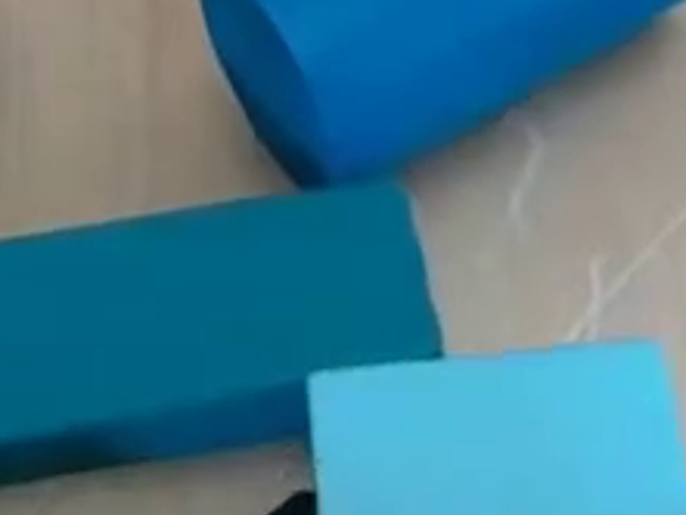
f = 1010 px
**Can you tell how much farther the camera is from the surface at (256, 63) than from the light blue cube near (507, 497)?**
Compared with the light blue cube near (507, 497), the surface at (256, 63) is farther from the lens by 0.025m.

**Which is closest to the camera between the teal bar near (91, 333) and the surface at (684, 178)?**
Depth-wise, of the teal bar near (91, 333) and the surface at (684, 178), the nearer is the teal bar near (91, 333).

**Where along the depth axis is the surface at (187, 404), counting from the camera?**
The surface at (187, 404) lies at roughly 0.098m from the camera.

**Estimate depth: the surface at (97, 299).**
From where the picture was taken, the surface at (97, 299) is about 0.103m away.

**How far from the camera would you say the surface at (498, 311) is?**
Relative to the camera, the surface at (498, 311) sits at a depth of 0.115m.

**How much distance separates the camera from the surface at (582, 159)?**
Seen from the camera, the surface at (582, 159) lies at a depth of 0.125m.

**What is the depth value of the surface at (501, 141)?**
The distance from the camera to the surface at (501, 141) is 0.126m.

